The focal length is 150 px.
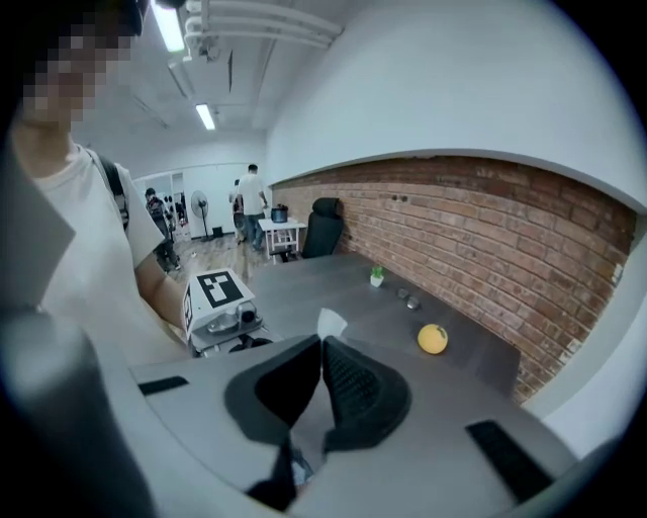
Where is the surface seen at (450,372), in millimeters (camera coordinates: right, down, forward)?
(378, 342, 321)

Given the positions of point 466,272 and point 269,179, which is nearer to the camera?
point 466,272

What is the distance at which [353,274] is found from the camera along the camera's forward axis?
86.5cm

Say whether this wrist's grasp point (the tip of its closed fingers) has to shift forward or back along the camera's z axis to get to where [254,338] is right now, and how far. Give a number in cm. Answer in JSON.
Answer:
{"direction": "forward", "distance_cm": 7.8}

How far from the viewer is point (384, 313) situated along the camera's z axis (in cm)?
58.2

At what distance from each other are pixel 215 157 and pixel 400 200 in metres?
4.851

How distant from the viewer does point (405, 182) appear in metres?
0.732

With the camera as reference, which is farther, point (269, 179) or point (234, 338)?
point (269, 179)

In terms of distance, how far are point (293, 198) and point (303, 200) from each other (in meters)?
0.488

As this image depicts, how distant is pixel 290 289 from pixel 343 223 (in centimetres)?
73.9

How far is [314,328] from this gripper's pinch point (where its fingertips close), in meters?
0.444

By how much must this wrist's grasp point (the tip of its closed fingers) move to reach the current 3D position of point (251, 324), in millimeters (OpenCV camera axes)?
(-98, 37, 85)

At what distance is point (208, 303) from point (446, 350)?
2.148 feet

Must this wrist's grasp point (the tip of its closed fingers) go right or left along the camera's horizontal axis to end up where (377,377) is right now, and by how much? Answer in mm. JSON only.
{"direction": "right", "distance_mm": 28}

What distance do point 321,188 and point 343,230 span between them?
58.8 centimetres

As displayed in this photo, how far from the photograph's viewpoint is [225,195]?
3.663 metres

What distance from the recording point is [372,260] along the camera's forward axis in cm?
105.1

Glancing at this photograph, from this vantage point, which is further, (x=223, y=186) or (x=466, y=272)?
(x=223, y=186)

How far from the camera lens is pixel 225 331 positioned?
0.519ft

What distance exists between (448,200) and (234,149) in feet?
16.292

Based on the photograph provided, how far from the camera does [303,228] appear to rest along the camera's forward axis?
2.102m

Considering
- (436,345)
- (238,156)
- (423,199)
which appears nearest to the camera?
(436,345)

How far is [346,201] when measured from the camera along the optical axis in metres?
1.233

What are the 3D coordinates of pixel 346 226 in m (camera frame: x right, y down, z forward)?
(0.175, -0.295, 1.292)

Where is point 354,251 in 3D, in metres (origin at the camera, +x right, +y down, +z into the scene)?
(0.229, -0.071, 1.212)

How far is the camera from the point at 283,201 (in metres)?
3.052

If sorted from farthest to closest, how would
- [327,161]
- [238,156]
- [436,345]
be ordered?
[238,156] → [327,161] → [436,345]
